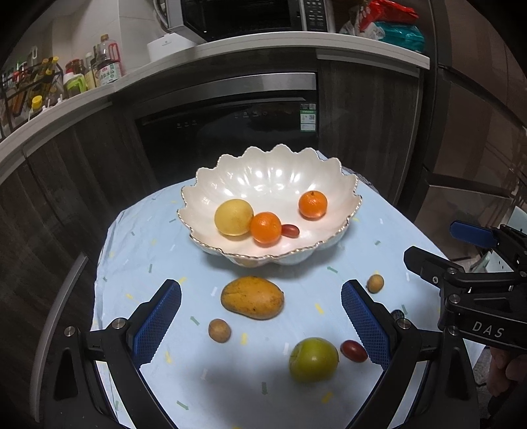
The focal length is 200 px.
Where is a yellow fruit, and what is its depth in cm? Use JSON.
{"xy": [234, 217], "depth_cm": 28.2}
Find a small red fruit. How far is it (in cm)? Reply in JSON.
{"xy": [290, 229], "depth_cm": 29.8}
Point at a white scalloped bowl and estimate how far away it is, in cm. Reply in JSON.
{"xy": [290, 171], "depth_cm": 39.9}
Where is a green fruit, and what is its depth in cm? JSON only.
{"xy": [314, 360], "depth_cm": 14.5}
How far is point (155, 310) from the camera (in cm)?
7.6
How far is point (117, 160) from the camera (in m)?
0.526
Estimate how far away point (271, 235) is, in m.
0.277
